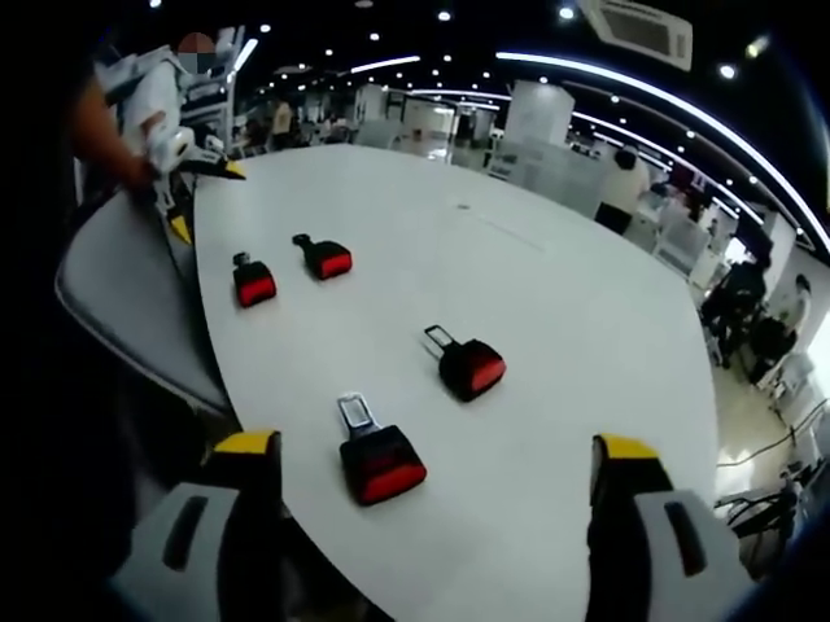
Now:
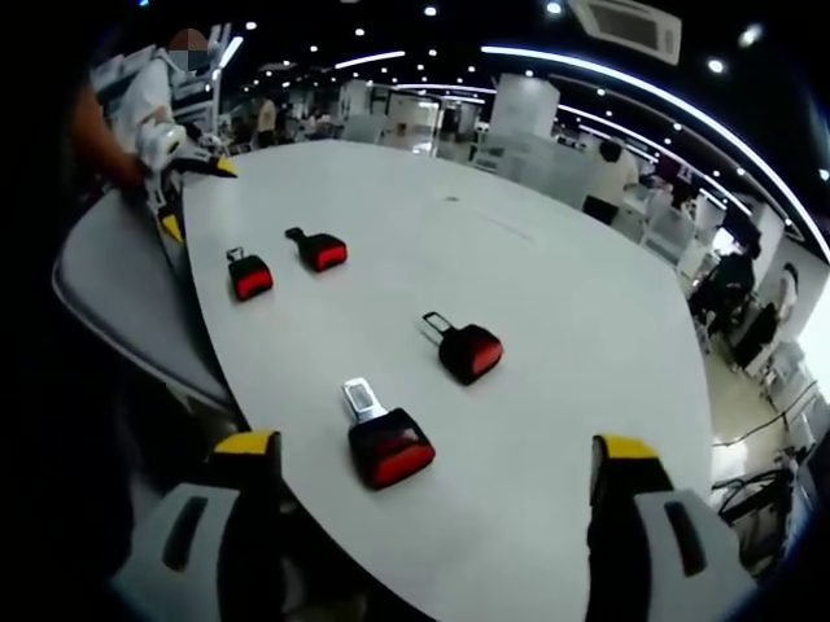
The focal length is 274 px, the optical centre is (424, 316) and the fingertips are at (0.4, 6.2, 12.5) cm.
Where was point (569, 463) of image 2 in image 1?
[568, 482]
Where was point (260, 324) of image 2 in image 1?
[262, 331]
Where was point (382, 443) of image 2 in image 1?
[373, 461]
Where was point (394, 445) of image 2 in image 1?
[386, 463]
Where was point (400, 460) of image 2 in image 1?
[390, 479]
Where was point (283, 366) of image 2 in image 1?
[282, 375]
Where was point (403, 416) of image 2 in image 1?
[397, 434]
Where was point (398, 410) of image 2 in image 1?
[392, 427]
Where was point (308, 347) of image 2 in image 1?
[308, 357]
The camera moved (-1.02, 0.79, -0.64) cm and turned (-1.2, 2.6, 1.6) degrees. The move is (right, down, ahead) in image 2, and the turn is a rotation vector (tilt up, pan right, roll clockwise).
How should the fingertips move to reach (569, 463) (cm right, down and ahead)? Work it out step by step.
Match in image 1: (568, 482)
Lens distortion: too large to triangulate
Estimated depth ≈ 19.5 cm
Right of the camera ≈ 13.0 cm
Down from the camera ≈ 13.2 cm
Offset = (right, down, depth) - fingertips = (13.0, 13.2, 19.5) - (0.4, 6.2, 12.5) = (12.6, 7.0, 7.0) cm
Between the fingers? no
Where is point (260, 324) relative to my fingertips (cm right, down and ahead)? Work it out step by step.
Match in image 1: (262, 331)
Lens distortion: noticeable, but triangulation still works here
Without the rotation = (262, 331) rotated by (1.2, -2.6, -1.6) degrees = (245, 330)
Disparity in x = 245 - 260 = -15 px
Pixels from centre = 245 - 424 = -179 px
Depth = (focal length · move right - pixels from centre · move ahead) / disparity = (274 · (-1.02) - (-179) · (-0.64)) / (-15) = (-279.48 - 114.56) / (-15) = -394.04 / (-15) = 26.3 cm
Right of the camera ≈ -18.1 cm
Down from the camera ≈ 0.9 cm
Offset = (right, down, depth) - fingertips = (-18.1, 0.9, 26.3) - (0.4, 6.2, 12.5) = (-18.5, -5.3, 13.8) cm
Between the fingers? no
